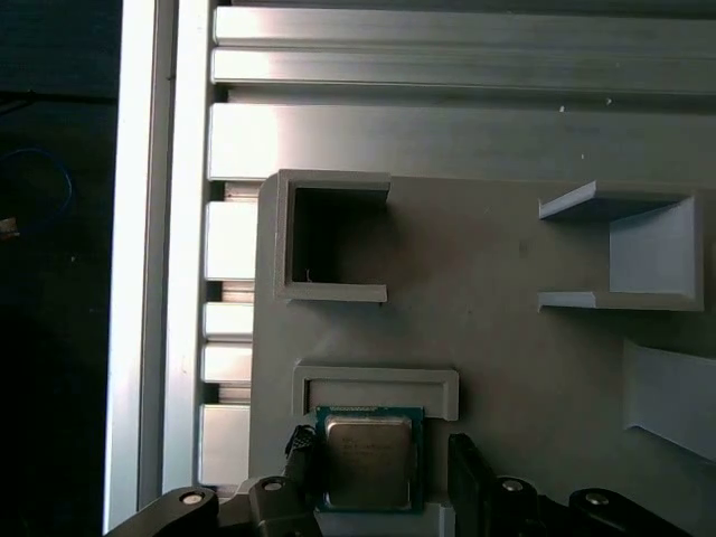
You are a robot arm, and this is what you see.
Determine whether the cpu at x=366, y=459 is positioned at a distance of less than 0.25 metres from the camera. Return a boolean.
true
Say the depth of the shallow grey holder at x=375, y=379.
approximately 0.157 metres
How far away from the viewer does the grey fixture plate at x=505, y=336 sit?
approximately 0.168 metres
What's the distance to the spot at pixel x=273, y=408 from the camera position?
approximately 0.164 metres
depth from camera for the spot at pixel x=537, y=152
approximately 0.177 metres
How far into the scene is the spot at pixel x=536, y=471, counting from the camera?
approximately 0.166 metres
